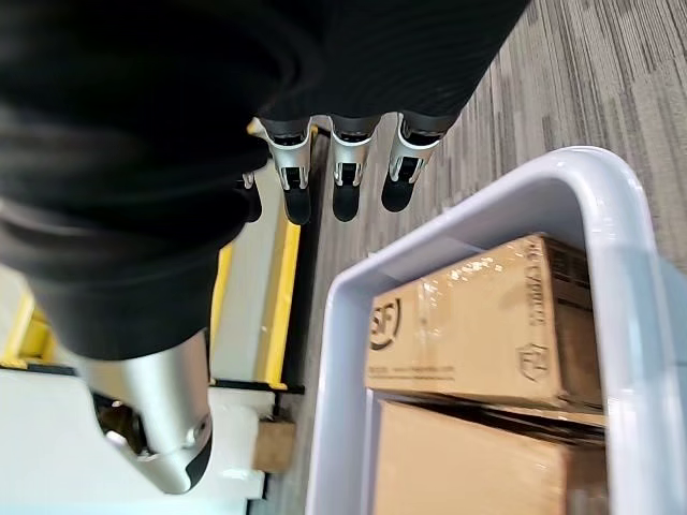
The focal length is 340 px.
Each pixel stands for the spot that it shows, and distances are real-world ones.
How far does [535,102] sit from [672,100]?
25.7 cm

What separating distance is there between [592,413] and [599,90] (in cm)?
68.0

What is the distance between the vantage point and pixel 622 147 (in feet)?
1.834

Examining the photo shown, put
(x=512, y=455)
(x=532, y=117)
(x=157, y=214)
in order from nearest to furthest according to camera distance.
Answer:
(x=157, y=214) → (x=512, y=455) → (x=532, y=117)

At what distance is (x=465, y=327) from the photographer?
263 mm

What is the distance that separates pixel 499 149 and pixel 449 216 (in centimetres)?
65.6

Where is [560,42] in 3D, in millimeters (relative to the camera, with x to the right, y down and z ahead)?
(488, -490, 702)

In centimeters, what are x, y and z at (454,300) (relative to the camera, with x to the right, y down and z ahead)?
(10.5, 2.1, 28.0)

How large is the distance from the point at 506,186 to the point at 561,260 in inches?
2.36

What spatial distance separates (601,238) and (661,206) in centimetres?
51.4

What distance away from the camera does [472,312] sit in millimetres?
259

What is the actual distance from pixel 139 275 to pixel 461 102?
9.1 centimetres

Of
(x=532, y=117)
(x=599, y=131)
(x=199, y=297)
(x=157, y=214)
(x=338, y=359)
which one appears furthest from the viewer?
(x=532, y=117)

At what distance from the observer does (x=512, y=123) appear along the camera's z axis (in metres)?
0.766

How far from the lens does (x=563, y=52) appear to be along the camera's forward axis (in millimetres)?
693

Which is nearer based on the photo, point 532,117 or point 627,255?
point 627,255

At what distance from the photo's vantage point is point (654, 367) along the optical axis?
127mm

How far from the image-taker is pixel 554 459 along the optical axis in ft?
0.670

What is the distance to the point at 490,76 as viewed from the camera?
84.9cm

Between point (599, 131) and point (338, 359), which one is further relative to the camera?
point (599, 131)

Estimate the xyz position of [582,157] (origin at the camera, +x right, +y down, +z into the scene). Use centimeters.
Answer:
(12.6, -5.9, 16.8)

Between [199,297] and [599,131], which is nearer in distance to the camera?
[199,297]

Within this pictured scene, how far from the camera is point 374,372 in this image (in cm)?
38.0
